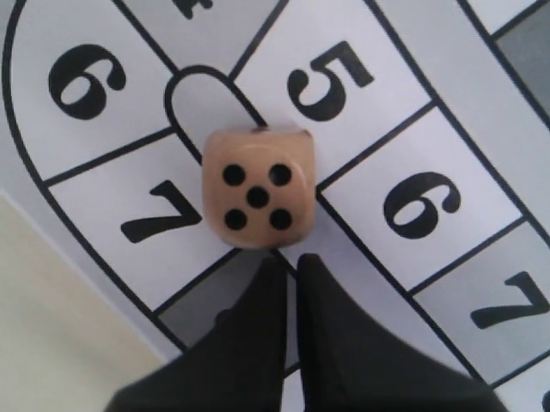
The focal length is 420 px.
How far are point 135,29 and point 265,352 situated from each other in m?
0.100

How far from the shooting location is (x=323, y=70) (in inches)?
4.96

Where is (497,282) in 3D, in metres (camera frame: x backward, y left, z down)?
(-0.139, -0.072, 0.030)

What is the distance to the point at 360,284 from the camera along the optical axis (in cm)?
14.0

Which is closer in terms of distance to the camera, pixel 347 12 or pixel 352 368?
pixel 352 368

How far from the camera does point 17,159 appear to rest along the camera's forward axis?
13.4 centimetres

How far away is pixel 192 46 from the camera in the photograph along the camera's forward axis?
126 mm

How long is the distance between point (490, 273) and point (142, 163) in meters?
0.117

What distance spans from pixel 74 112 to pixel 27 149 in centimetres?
2.0

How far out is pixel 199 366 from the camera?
0.063 meters

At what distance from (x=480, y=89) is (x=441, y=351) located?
8.7 cm

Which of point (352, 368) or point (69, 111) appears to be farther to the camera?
point (69, 111)

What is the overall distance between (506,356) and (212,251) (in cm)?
10.5

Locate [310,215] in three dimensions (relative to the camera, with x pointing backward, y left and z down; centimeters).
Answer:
(-10.8, -0.9, 0.7)

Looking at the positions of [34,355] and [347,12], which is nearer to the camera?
[347,12]

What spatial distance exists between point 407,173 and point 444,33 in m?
0.042

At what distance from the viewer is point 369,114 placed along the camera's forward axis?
5.05 inches

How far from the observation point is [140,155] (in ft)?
0.436

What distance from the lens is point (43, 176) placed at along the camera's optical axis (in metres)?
0.135

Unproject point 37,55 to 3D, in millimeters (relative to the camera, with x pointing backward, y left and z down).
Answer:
(-127, 70, -40)

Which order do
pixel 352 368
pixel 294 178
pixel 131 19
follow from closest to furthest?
1. pixel 352 368
2. pixel 294 178
3. pixel 131 19

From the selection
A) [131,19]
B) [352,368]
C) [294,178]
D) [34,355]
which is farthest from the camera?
[34,355]

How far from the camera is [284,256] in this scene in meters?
0.139
